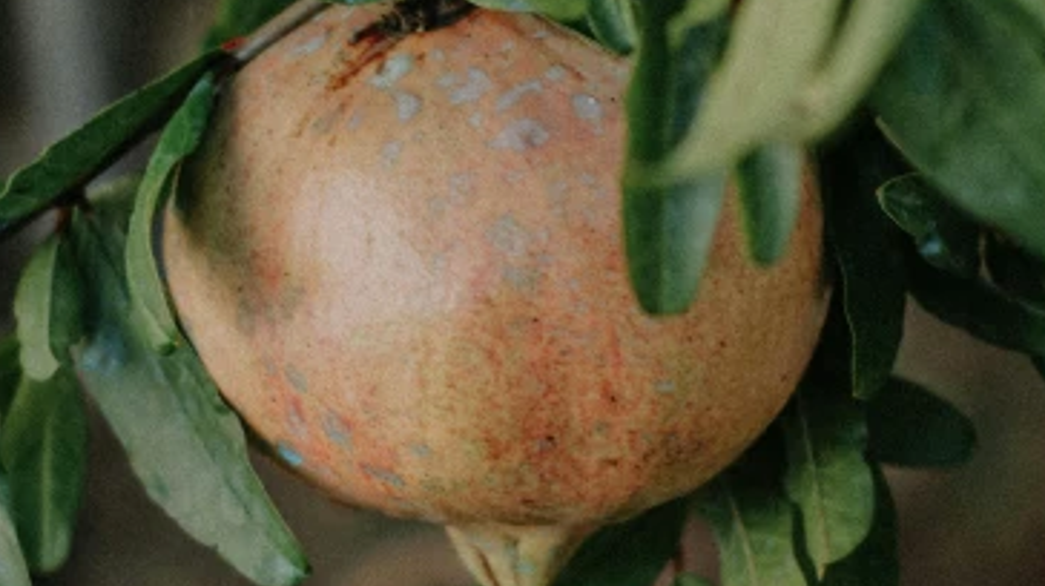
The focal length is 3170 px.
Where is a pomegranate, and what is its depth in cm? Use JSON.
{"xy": [469, 288], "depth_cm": 42.4}
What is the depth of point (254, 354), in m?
0.447
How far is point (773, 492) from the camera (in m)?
0.489
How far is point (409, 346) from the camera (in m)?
0.427
